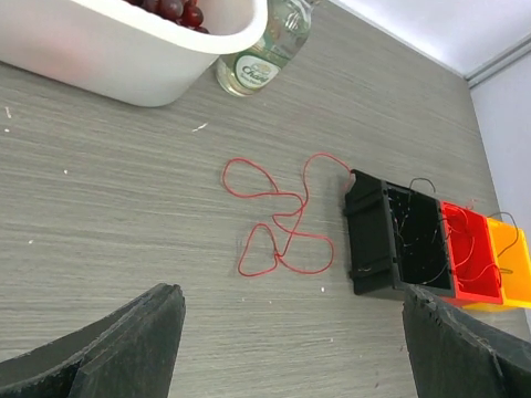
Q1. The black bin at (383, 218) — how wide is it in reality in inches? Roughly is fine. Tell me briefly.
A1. Roughly 5in.

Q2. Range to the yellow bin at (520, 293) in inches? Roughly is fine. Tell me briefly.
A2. I'd say 28in.

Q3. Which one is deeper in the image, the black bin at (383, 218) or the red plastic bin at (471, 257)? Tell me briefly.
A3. Probably the red plastic bin.

